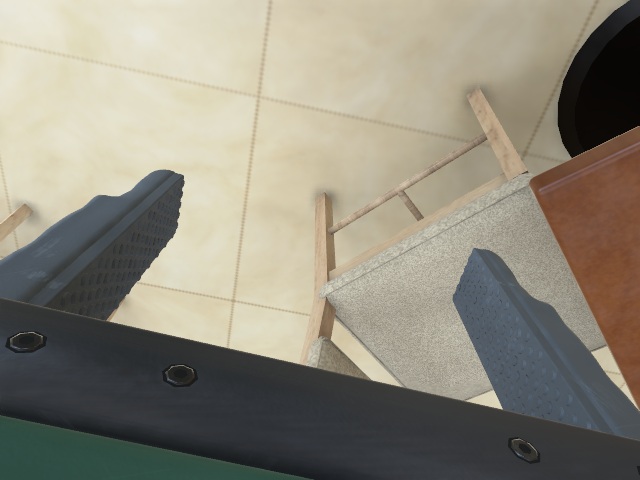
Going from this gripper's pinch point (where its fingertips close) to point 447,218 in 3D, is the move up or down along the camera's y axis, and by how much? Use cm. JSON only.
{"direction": "up", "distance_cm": 3.8}

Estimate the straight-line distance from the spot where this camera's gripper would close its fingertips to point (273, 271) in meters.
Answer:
1.368

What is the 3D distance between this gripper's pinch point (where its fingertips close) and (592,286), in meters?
0.510

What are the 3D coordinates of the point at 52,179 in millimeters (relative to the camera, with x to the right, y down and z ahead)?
(-774, -175, 1404)

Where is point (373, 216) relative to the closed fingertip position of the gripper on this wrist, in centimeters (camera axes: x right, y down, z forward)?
(15.3, -6.8, 121.8)

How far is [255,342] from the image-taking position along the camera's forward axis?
5.675ft

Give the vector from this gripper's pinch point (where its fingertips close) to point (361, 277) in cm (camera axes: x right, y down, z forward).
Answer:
(7.8, 7.2, 74.5)

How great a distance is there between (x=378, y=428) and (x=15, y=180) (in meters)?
1.629

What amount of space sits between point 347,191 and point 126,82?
63.9 cm

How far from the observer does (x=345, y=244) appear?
57.70 inches

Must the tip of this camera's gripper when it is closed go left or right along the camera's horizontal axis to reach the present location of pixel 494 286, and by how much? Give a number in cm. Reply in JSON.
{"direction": "right", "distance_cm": 5.6}

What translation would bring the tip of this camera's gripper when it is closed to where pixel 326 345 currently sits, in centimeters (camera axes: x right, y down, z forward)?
(1.0, 19.0, 69.0)

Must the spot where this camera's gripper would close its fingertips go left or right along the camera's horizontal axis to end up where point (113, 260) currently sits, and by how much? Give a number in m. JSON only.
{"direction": "left", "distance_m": 0.054}

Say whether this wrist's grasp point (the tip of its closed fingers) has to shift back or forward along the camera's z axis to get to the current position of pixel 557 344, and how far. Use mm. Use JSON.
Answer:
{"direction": "back", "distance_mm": 59}

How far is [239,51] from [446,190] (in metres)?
0.652

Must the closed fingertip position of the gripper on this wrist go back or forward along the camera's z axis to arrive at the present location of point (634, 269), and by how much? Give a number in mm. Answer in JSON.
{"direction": "forward", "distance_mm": 374}

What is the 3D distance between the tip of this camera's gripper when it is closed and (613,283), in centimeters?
52.0

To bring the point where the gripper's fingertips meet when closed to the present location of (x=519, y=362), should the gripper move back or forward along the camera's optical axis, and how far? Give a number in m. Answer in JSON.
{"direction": "back", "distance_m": 0.053}

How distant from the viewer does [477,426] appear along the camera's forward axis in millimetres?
73

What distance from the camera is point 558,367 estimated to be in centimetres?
11.8
